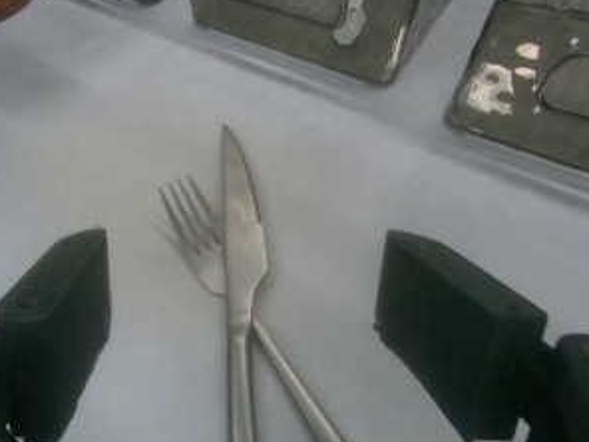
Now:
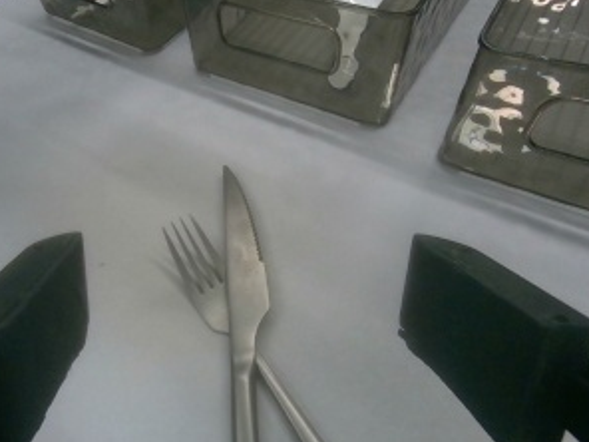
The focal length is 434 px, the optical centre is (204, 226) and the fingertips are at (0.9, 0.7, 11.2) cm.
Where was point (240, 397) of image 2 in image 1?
[236, 359]
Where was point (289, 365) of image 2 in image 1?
[285, 327]
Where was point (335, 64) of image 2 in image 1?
[341, 18]
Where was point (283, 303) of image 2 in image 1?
[281, 266]
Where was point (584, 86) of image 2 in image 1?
out of view
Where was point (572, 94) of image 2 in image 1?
out of view
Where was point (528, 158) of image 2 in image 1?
[538, 119]
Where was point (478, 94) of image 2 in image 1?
[491, 50]
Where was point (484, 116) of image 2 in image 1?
[495, 75]
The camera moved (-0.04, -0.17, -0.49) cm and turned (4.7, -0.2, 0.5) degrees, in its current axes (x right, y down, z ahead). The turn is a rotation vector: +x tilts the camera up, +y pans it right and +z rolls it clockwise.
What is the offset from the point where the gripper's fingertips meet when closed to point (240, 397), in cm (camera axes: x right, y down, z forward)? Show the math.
Match in image 1: (236, 359)
Lens distortion: small
Without the rotation = (236, 359) rotated by (-4.7, 0.2, -0.5) degrees = (240, 399)
Parallax in y = 399 - 397 = 2 px, too small to triangulate
Depth ~ 18.8 cm
Right of the camera = (x - centre x) * depth / focal length = (240 - 204) * 18.8 / 434 = 1.6 cm
Down from the camera = (y - centre y) * depth / focal length = (397 - 226) * 18.8 / 434 = 7.4 cm
From the fingertips = (right, down, depth) - fingertips = (1.6, 7.4, 18.8) - (0.9, 0.7, 11.2) = (0.7, 6.7, 7.6) cm
If I closed now, would that point be between the fingertips? no
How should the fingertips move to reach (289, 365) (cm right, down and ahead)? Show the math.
Match in image 1: (285, 327)
Lens distortion: small
Without the rotation = (285, 327) rotated by (-4.7, 0.2, -0.5) degrees = (289, 365)
Parallax in x = 289 - 289 = 0 px, too small to triangulate
Depth ~ 20.0 cm
Right of the camera = (x - centre x) * depth / focal length = (289 - 204) * 20.0 / 434 = 3.9 cm
Down from the camera = (y - centre y) * depth / focal length = (365 - 226) * 20.0 / 434 = 6.4 cm
From the fingertips = (right, down, depth) - fingertips = (3.9, 6.4, 20.0) - (0.9, 0.7, 11.2) = (3.0, 5.7, 8.8) cm
If I closed now, would that point be between the fingertips? no
